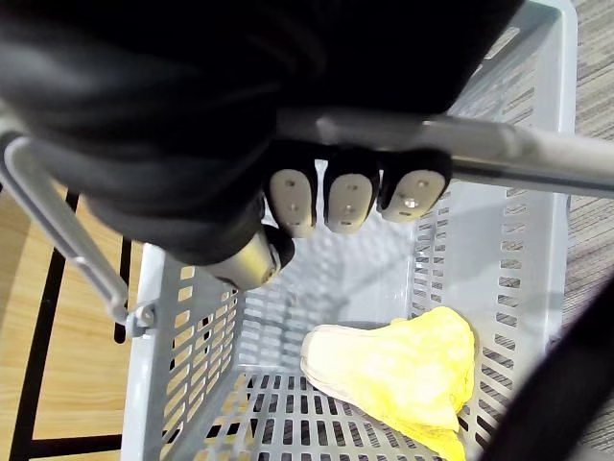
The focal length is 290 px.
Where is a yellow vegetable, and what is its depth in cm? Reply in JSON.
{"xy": [404, 362], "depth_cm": 26.4}
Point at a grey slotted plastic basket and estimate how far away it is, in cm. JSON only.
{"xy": [218, 391], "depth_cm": 26.9}
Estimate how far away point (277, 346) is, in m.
0.343
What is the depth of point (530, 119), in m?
0.198
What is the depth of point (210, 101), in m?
0.048
